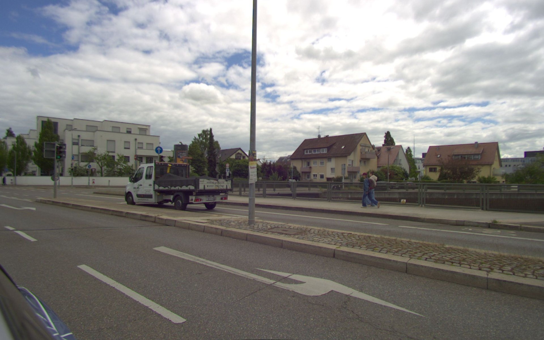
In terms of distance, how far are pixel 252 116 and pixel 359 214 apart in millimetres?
6824

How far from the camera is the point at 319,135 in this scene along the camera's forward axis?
6777cm

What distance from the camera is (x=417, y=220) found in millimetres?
10312

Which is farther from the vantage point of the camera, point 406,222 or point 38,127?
point 38,127

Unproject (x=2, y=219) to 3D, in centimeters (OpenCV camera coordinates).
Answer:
(-980, 180, 1046)

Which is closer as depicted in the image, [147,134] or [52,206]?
[52,206]

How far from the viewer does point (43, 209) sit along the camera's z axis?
528 inches

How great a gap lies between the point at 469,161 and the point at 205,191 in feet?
189

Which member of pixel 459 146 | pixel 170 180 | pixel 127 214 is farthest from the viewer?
pixel 459 146

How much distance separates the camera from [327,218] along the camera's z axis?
11.0 meters

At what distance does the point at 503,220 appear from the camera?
943 cm

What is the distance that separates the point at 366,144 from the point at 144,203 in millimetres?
52873

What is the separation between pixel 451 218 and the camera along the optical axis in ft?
32.6

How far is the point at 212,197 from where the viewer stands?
11690 millimetres

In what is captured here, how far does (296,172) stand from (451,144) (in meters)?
39.8

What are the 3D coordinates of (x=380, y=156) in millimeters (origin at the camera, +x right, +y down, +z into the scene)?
(30239, -3324, 75735)

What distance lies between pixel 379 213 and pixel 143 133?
58.4 metres

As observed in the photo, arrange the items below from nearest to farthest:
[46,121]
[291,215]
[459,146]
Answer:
[291,215] → [46,121] → [459,146]

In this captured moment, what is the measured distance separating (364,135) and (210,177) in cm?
5169

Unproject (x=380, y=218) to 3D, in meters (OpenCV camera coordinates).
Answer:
(4.42, 1.88, 11.10)

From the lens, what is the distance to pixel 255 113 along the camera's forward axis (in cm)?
745

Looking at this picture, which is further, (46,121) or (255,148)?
(46,121)

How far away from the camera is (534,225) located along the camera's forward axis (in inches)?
339
